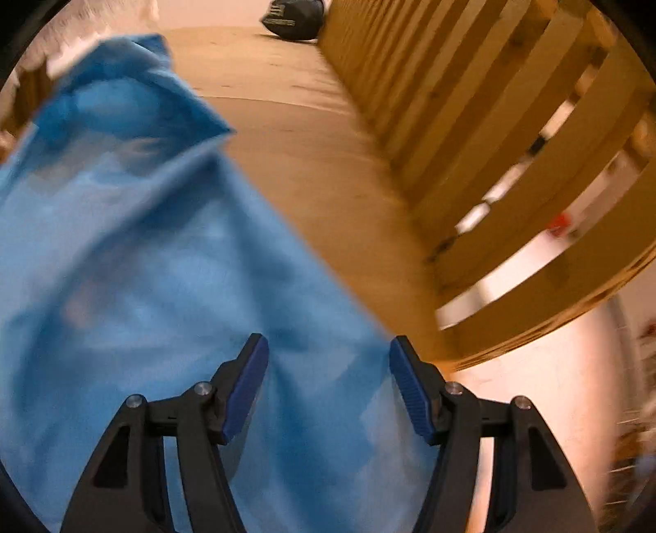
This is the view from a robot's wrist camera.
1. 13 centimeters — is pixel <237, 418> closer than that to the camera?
Yep
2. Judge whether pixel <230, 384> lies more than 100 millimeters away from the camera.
Nope
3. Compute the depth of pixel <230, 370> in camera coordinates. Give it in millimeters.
~83 millimeters
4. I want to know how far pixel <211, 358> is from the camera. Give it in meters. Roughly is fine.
~0.11 meters
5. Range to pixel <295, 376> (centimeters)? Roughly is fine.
~12 centimeters
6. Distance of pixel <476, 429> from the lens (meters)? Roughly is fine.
~0.05 meters
